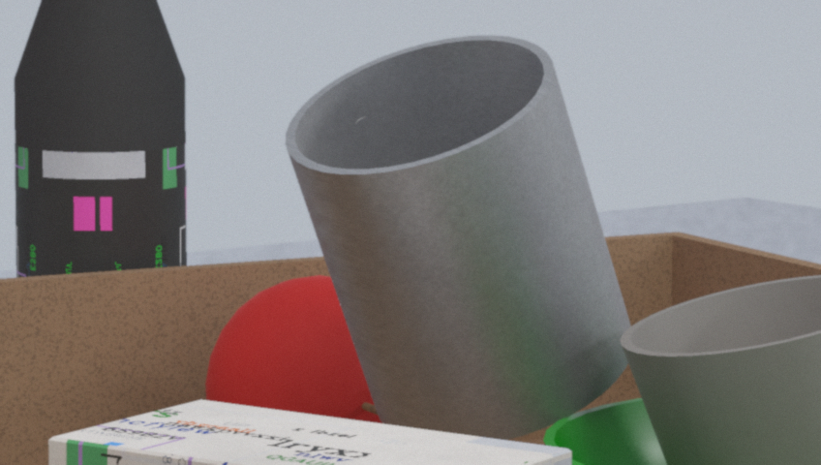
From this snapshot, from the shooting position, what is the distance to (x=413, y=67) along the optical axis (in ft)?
3.27

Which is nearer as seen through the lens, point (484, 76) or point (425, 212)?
point (425, 212)

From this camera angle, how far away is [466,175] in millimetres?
928

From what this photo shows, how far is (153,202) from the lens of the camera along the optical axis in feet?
3.72

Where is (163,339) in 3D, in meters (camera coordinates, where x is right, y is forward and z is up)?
(-0.085, 1.127, -0.037)

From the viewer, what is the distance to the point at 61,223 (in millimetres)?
1130

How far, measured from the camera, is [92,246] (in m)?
1.13

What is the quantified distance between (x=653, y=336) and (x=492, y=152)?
0.08 meters

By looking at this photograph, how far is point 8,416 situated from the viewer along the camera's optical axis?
3.622 feet

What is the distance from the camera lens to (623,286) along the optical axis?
47.66 inches

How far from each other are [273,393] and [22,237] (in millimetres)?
134

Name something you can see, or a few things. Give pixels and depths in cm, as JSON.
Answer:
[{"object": "mug", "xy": [462, 236], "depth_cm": 93.5}]

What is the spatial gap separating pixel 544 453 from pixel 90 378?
1.073ft

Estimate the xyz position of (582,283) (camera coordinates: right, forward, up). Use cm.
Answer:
(5.1, 96.1, -1.5)

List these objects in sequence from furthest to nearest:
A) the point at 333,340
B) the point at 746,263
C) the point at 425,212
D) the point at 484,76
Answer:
the point at 746,263, the point at 333,340, the point at 484,76, the point at 425,212

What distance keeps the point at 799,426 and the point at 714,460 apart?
0.089 ft

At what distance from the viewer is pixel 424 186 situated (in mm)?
927

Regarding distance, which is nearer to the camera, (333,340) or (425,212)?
(425,212)
